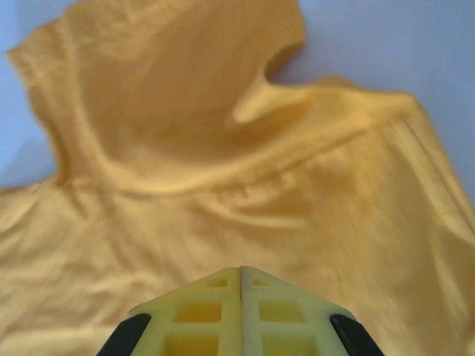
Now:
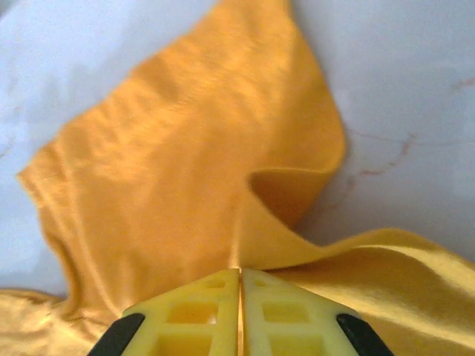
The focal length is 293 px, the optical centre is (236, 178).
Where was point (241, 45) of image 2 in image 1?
out of view
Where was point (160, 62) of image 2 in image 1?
out of view
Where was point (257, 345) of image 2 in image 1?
on the gripper
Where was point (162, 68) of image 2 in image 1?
out of view
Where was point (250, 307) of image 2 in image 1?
on the gripper
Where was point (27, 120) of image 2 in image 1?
out of view
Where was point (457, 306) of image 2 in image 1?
out of view
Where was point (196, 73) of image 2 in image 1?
out of view
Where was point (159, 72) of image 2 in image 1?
out of view
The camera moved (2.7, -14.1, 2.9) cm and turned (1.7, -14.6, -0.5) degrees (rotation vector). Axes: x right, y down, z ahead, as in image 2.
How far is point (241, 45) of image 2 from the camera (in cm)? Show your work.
Match in image 1: out of view, so can't triangulate
Depth ≈ 9.6 cm
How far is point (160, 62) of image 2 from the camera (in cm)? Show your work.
Match in image 1: out of view, so can't triangulate
Depth ≈ 11.2 cm
